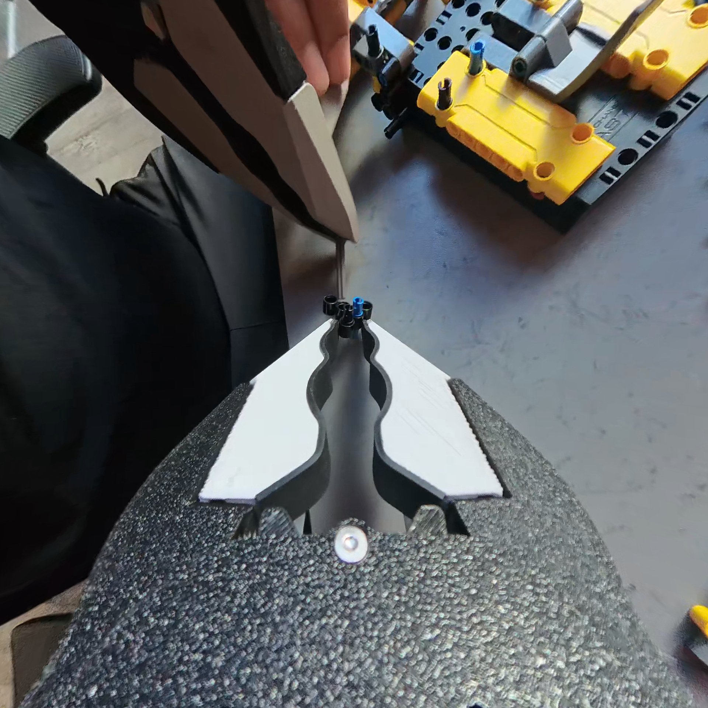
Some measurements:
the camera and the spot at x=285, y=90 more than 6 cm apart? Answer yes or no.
yes
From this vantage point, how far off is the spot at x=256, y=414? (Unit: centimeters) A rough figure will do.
8 cm
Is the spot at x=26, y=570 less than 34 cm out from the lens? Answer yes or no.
yes
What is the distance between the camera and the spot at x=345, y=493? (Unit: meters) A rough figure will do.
0.16 m
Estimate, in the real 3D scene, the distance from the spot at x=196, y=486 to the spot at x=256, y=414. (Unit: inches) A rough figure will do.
1 in
